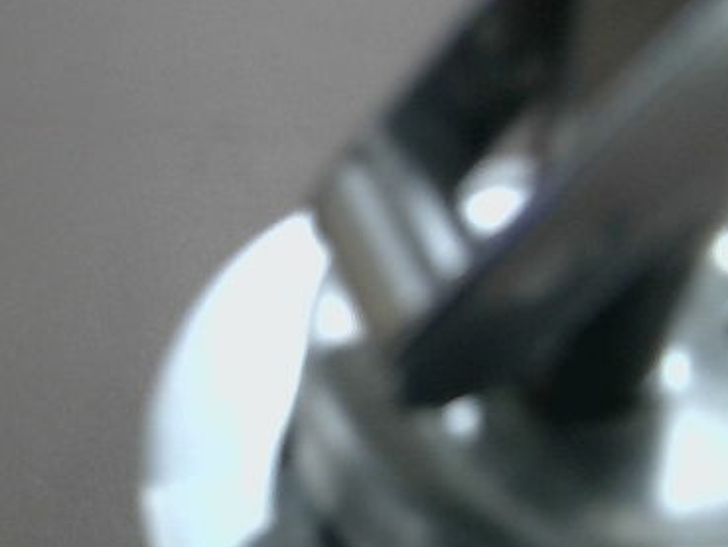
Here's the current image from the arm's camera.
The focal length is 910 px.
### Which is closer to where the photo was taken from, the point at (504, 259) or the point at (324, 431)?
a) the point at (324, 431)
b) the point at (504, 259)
b) the point at (504, 259)

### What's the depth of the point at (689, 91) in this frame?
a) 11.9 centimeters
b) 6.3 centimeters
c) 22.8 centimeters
a) 11.9 centimeters

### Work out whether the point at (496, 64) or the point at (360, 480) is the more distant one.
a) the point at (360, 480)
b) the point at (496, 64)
a) the point at (360, 480)

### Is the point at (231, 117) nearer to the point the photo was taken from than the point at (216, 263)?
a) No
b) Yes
a) No

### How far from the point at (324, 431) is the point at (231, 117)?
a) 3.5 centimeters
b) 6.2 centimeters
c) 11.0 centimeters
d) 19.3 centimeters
d) 19.3 centimeters

